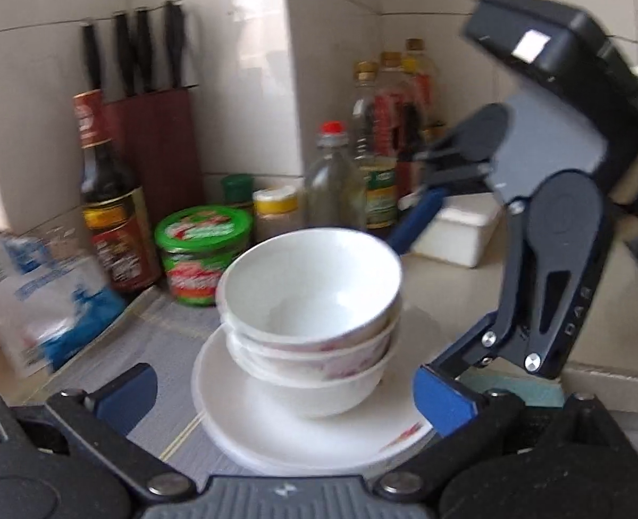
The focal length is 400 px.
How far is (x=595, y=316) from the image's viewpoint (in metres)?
0.349

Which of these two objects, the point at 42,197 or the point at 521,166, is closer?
the point at 521,166

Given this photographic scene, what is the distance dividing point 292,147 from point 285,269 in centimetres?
22.1

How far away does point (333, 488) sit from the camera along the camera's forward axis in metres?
0.054

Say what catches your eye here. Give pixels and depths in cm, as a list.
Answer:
- white box [460,228]: 42.8 cm
- green-lidded jar [201,253]: 37.3 cm
- blue-white bag [34,294]: 30.9 cm

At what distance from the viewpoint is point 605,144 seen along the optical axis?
4.90 inches

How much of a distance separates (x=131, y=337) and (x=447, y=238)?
359mm

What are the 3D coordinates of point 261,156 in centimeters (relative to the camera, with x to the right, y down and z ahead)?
(-6.8, -12.4, 46.3)

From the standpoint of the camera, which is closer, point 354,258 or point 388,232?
point 354,258

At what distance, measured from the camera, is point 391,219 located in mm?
520

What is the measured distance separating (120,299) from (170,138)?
0.193 meters

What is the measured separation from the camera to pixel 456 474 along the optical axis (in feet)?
0.202

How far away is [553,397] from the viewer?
0.261 m

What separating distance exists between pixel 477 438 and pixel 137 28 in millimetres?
529

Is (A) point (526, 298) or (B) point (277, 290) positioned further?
(B) point (277, 290)

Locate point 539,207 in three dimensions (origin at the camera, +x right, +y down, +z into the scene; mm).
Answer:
(98, -23, 155)

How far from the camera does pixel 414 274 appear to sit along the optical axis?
1.456ft

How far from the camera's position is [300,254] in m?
0.269
